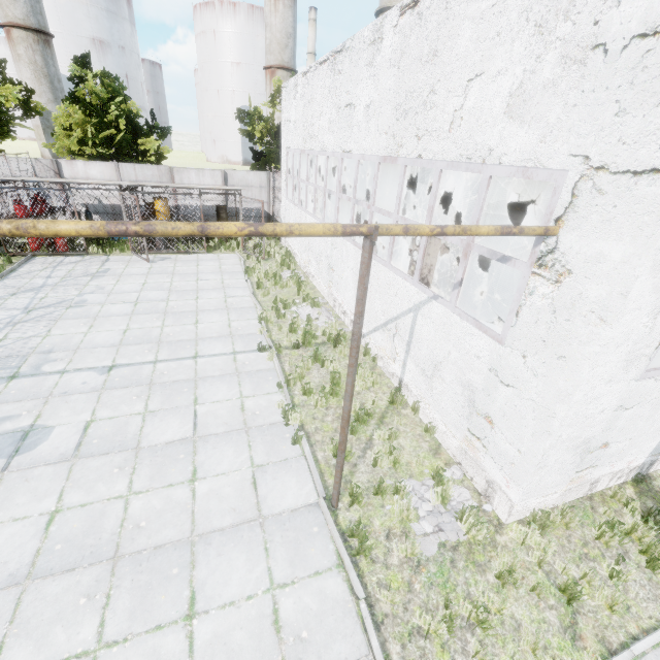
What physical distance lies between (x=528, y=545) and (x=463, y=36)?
817 centimetres

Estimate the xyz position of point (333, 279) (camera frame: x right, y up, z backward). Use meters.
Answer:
(0.13, 1.84, -12.15)

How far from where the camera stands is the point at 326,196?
40.6 feet

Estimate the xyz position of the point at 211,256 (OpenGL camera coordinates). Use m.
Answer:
(-6.11, 3.82, -17.08)

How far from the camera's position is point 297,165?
733 inches

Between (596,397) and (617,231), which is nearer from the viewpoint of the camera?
(617,231)

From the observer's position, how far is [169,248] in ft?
58.4

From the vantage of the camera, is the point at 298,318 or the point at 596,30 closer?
the point at 596,30

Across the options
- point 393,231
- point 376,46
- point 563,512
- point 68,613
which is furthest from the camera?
point 376,46

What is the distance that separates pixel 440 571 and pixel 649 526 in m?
3.48

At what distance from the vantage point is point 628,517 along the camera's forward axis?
5.49 meters

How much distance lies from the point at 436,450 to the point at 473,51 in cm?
700

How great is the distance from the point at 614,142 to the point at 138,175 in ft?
74.3

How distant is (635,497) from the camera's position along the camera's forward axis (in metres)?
6.09

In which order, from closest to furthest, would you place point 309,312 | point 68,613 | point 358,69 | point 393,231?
point 393,231, point 68,613, point 358,69, point 309,312

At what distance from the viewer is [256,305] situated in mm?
12094

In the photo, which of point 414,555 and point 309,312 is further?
point 309,312

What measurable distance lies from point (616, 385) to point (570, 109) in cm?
351

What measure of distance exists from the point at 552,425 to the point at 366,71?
905 cm

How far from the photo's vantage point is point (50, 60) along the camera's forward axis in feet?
157

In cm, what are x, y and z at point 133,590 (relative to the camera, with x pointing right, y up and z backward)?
(-255, -338, -428)

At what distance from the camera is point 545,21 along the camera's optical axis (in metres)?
4.09

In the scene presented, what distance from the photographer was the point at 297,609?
13.9 ft
